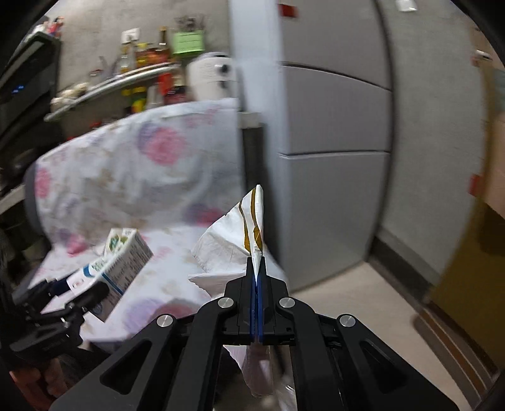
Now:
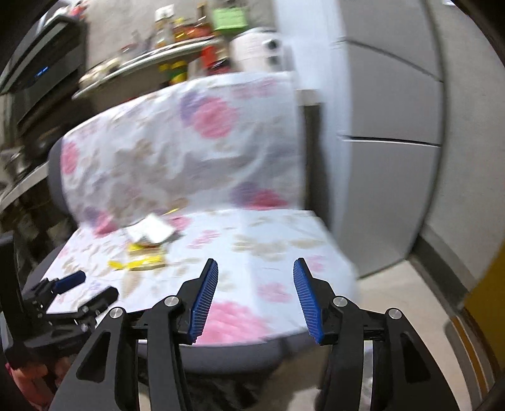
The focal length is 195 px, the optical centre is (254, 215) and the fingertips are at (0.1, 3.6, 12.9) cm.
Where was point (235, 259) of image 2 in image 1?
[186, 271]
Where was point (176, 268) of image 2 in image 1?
[137, 280]
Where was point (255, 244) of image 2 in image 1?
[203, 258]
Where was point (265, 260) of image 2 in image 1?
[210, 271]
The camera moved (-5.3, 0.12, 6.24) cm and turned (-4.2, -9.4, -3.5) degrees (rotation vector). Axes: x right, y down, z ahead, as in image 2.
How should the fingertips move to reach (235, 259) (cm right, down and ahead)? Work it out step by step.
Match in image 1: (186, 271)
Lens distortion: too large to triangulate
Depth ≈ 32.7 cm
Right of the camera ≈ -3.2 cm
Down from the camera ≈ 7.6 cm
Offset = (right, down, depth) - fingertips = (-3.2, 7.6, 32.7) - (0.1, 3.6, 12.9) = (-3.3, 4.0, 19.8) cm
Would the fingertips close on that exact spot? no
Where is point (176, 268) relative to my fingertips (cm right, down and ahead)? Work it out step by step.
Match in image 1: (137, 280)
Lens distortion: too large to triangulate
Depth ≈ 31.5 cm
Right of the camera ≈ -13.6 cm
Down from the camera ≈ 9.4 cm
Offset = (right, down, depth) - fingertips = (-13.6, 9.4, 31.5) - (0.1, 3.6, 12.9) = (-13.7, 5.8, 18.6) cm
Would the fingertips close on that exact spot? no
